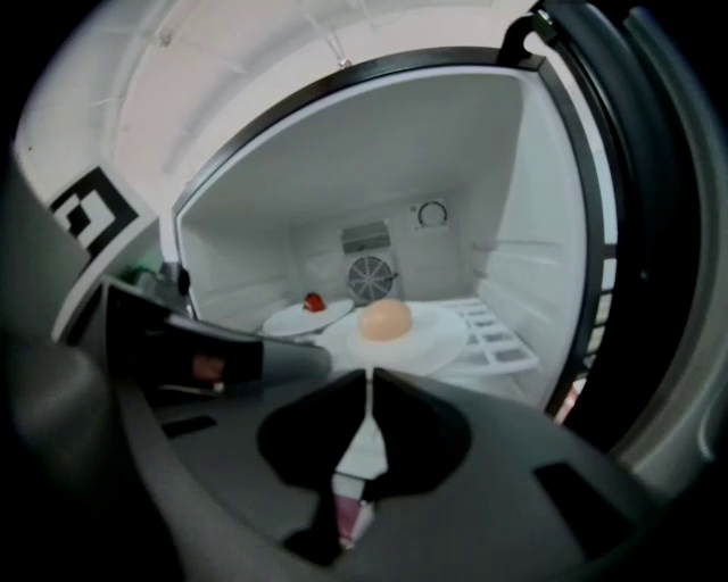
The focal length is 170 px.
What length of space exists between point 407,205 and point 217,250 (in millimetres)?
298

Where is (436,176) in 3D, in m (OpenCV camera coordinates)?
(0.087, -0.140, 0.187)

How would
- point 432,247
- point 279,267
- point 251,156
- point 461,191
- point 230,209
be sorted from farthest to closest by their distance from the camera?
point 279,267 > point 432,247 > point 461,191 > point 230,209 > point 251,156

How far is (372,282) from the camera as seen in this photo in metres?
0.301

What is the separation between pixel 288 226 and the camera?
0.312 metres

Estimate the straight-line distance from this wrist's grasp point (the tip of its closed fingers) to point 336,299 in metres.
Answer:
0.235

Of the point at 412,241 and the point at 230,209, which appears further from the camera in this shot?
the point at 412,241

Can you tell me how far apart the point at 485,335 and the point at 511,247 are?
3.52 inches

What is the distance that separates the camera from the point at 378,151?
0.129m

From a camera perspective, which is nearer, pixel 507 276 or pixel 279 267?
pixel 507 276

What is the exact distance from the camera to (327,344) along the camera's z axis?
18.5 centimetres

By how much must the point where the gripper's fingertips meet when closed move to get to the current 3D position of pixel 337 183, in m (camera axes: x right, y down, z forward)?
(-0.029, -0.174, 0.074)

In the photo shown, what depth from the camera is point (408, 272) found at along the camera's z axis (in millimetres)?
288

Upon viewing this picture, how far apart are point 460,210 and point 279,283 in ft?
1.127

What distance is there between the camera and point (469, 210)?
0.210m

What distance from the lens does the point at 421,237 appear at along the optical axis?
26.7 cm

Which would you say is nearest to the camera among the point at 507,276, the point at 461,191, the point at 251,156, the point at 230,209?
the point at 251,156

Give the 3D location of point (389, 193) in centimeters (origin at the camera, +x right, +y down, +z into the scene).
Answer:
(3.3, -14.0, 23.7)

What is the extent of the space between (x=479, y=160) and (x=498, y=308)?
162 mm

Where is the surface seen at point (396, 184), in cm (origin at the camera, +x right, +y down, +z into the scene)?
(3.8, -13.7, 20.7)

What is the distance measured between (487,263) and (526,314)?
92 mm

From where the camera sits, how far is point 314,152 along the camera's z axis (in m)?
0.118

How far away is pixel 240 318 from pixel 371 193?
0.902 ft

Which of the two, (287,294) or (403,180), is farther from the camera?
(287,294)

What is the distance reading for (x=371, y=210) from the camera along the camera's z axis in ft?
0.912

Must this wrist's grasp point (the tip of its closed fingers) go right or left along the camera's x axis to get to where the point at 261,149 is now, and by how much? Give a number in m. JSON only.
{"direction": "left", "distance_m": 0.073}
